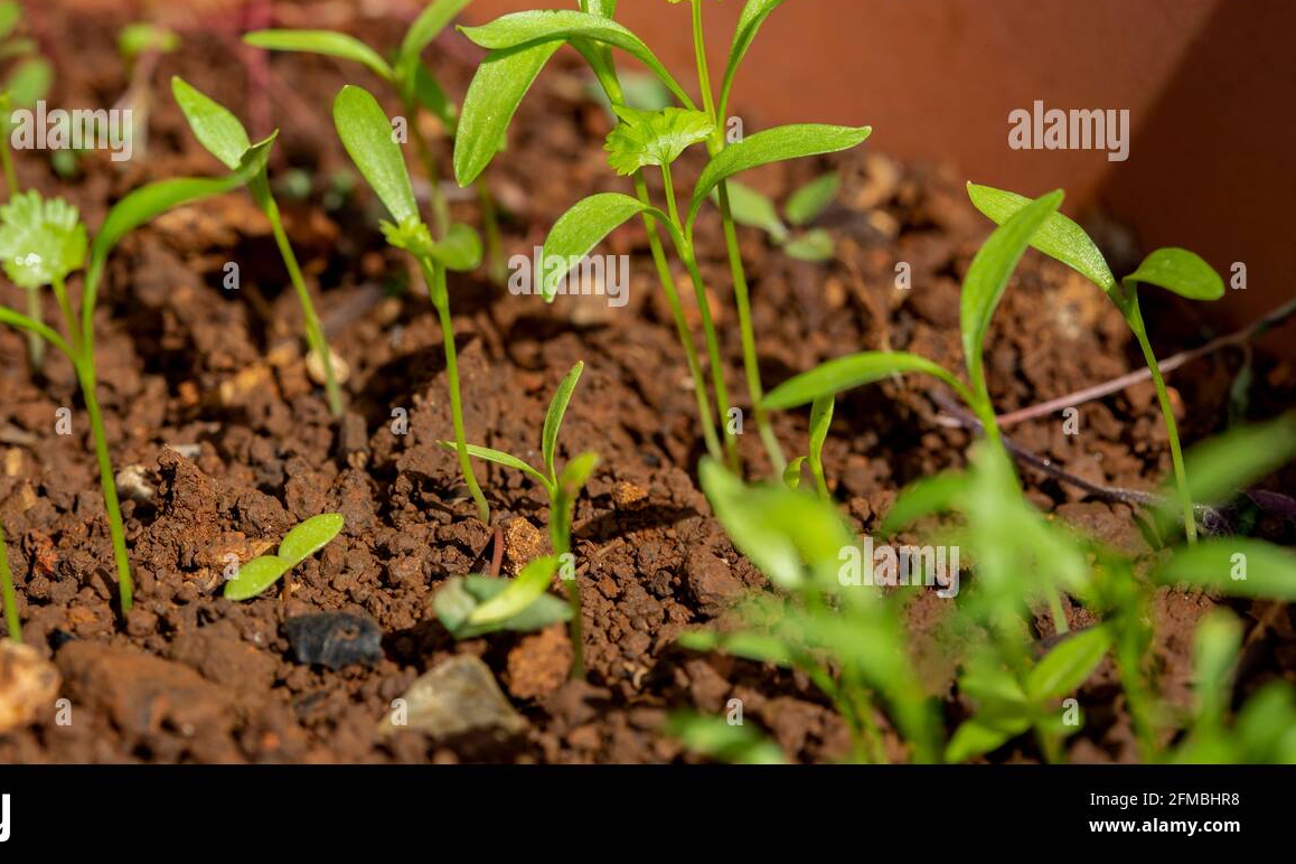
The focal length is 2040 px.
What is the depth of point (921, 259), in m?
0.265
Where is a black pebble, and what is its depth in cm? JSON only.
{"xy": [335, 639], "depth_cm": 20.2}
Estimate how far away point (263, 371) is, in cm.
25.0
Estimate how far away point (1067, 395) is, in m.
0.241
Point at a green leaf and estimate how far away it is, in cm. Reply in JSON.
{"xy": [567, 30], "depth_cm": 19.5}
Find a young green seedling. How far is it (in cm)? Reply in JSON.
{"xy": [664, 135], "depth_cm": 20.1}
